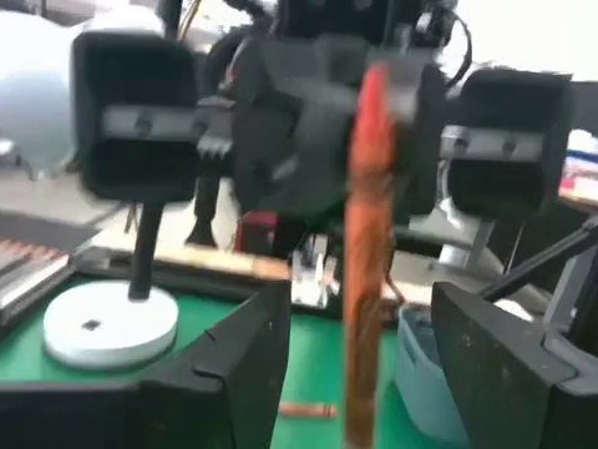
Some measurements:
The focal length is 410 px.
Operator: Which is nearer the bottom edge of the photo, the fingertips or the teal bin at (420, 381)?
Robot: The teal bin at (420, 381) is nearer the bottom of the photo than the fingertips.
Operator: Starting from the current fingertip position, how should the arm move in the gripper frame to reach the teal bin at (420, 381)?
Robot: Move the gripper 0.076 metres right, 0.202 metres down and 0.203 metres forward.
